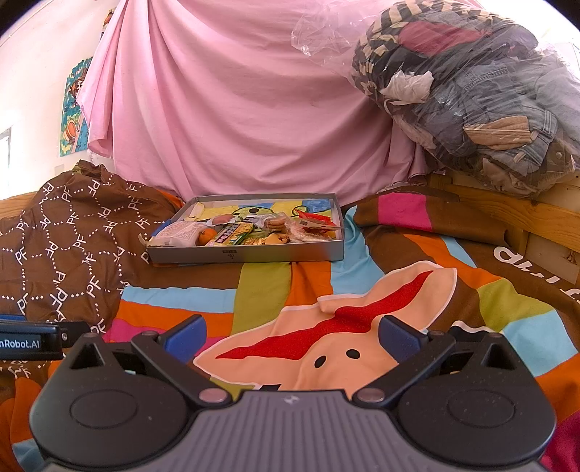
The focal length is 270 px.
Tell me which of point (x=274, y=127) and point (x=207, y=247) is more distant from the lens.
point (x=274, y=127)
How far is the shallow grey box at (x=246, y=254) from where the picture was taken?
428 millimeters
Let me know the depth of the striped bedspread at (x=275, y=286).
391 millimeters
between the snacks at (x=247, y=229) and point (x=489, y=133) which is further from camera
the snacks at (x=247, y=229)
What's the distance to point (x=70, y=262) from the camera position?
365 millimeters
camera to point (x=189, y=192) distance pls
641 millimeters
